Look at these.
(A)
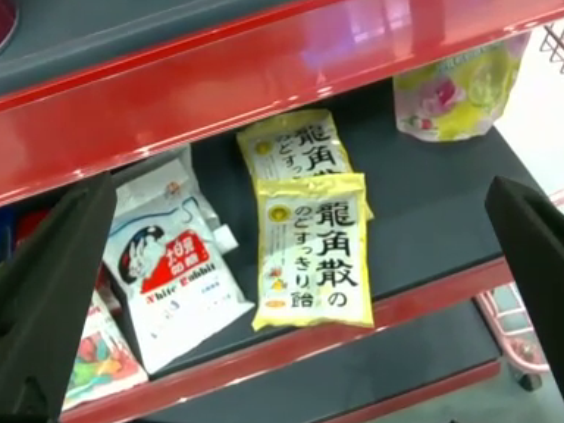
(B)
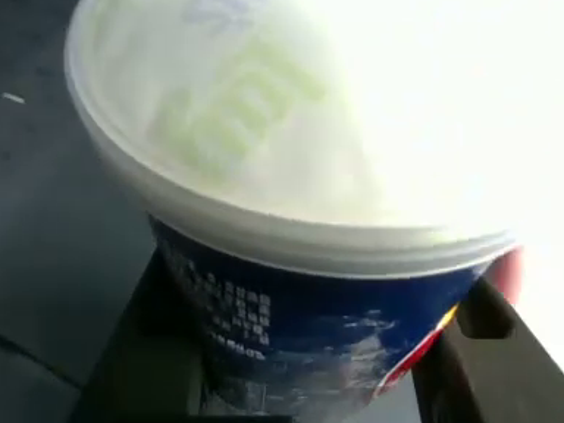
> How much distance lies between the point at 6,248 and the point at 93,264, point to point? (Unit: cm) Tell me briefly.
approx 4.7cm
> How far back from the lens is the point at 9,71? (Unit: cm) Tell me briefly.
Somewhere near 28.9cm.
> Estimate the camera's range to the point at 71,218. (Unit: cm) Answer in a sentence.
The camera is 27.1cm from the point at 71,218.
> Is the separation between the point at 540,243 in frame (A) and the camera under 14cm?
Yep.
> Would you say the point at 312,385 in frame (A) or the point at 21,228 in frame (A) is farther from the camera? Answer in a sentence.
The more distant is the point at 312,385 in frame (A).
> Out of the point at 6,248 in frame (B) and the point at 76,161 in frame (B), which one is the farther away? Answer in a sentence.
The more distant is the point at 76,161 in frame (B).
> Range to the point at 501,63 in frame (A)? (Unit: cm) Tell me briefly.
58.8cm, roughly.
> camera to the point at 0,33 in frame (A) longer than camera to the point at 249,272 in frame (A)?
Nope.
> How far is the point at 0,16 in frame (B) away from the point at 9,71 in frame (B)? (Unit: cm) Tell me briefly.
Best guess: 3.2cm.
